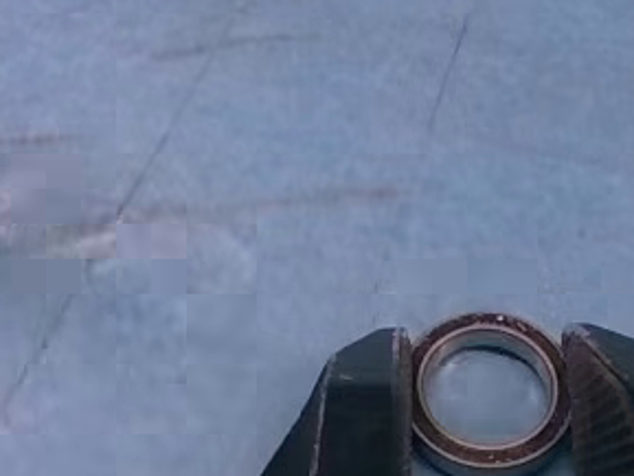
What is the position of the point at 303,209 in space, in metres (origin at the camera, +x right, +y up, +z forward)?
(-0.002, 0.004, 0.120)

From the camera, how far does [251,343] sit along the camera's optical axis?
107 mm

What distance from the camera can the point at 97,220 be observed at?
118 millimetres

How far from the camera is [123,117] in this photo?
0.130m

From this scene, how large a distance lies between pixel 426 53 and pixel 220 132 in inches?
1.44

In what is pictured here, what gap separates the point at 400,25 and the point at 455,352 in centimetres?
6.3

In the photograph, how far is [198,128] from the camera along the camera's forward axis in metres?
0.129

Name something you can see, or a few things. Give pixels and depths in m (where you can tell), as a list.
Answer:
- small metal bearing ring (488, 393)
- blue table (134, 64): 0.137 m

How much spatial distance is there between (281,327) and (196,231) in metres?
0.019

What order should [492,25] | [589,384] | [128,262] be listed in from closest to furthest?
[589,384] → [128,262] → [492,25]

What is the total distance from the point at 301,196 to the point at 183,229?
0.017 m

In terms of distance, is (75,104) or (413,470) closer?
(413,470)

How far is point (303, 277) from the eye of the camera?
11.3 cm

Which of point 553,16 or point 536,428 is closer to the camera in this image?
point 536,428

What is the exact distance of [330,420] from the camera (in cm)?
7.7

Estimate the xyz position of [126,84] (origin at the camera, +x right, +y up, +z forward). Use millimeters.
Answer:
(-29, 23, 135)

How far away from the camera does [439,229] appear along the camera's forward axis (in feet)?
0.387

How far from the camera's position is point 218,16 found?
14.5cm
